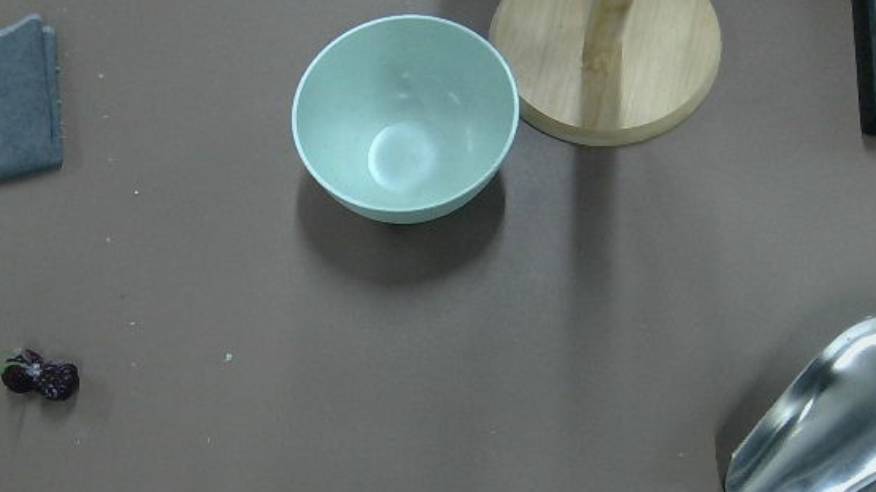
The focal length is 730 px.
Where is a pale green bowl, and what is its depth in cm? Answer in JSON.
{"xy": [407, 103], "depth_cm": 48.1}
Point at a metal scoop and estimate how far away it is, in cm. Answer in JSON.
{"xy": [805, 472], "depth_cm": 38.7}
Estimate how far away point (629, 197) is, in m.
0.464
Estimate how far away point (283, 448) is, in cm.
44.3
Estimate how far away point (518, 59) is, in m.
0.487
